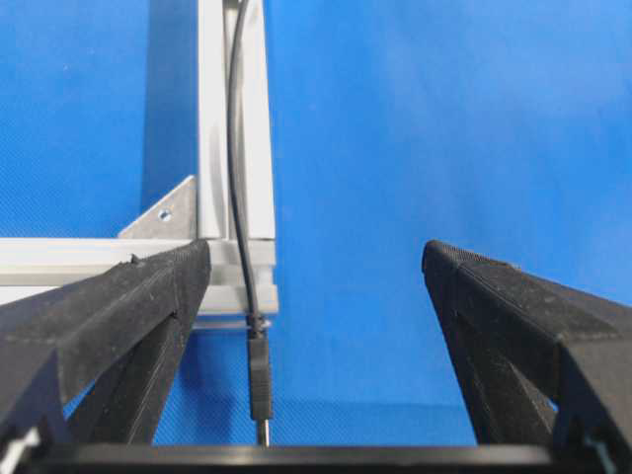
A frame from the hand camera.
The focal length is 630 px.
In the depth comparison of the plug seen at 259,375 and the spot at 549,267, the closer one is the plug seen at 259,375.
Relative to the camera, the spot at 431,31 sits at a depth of 36 cm.
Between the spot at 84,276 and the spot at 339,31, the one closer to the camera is the spot at 84,276.
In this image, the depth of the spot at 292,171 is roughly 30 cm.
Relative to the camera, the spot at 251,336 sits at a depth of 23 cm.
